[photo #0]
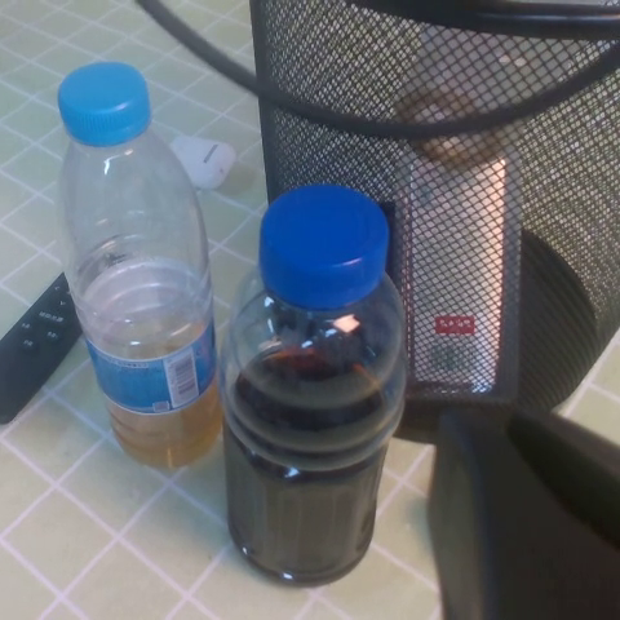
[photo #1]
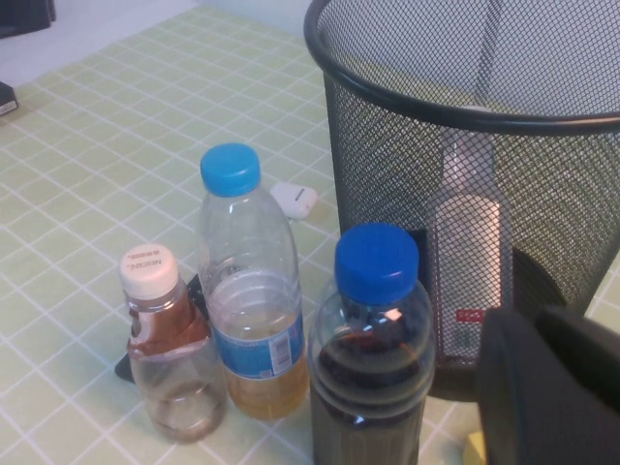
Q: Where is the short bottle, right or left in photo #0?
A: left
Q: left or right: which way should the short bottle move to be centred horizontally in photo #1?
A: right
